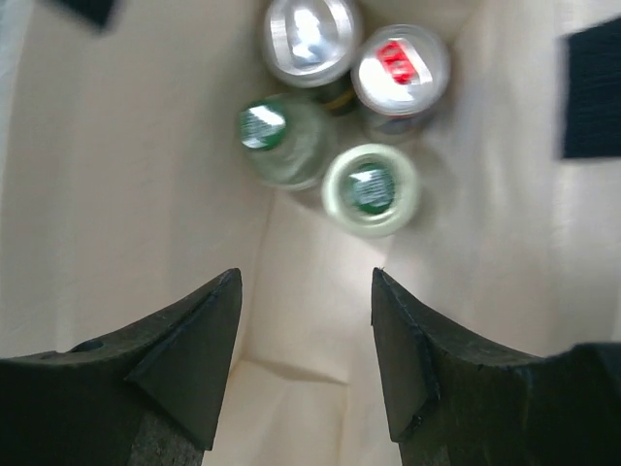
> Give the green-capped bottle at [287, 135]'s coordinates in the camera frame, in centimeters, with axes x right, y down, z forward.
(-1.6, -5.1, 20.3)
